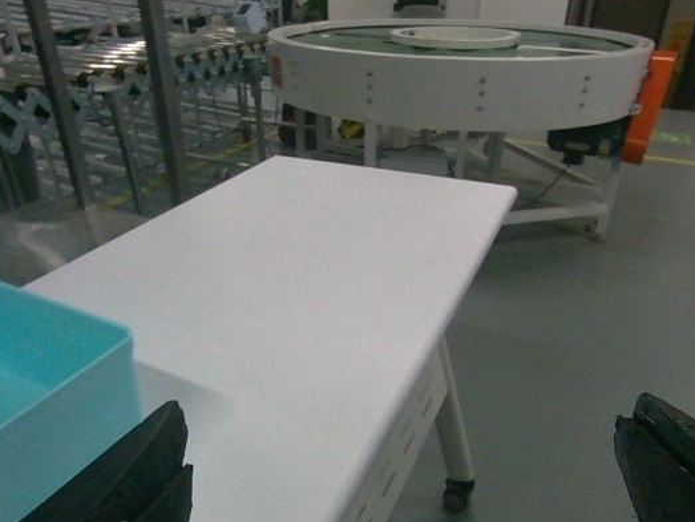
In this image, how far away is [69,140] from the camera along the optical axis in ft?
4.828

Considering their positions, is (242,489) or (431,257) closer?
(242,489)

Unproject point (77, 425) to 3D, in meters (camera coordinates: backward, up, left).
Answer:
(-0.350, -0.108, 0.175)

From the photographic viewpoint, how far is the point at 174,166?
131.4 cm

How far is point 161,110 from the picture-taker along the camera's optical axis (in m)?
1.263

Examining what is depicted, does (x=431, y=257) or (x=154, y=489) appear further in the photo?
(x=431, y=257)

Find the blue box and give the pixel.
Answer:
[5,413]

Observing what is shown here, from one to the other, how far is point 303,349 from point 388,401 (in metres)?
0.109

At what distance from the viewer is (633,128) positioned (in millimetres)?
2044

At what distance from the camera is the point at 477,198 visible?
2.861 feet

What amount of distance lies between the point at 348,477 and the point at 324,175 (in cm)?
66.4

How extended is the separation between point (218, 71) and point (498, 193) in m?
1.817

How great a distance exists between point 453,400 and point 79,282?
719 millimetres

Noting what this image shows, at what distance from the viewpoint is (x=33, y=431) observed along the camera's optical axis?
0.319 m

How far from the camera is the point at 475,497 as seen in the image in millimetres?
1218

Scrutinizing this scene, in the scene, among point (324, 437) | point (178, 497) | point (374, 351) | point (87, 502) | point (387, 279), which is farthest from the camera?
point (387, 279)

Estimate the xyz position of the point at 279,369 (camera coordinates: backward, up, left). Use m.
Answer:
(-0.499, -0.102, 0.063)

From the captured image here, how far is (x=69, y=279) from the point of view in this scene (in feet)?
2.182
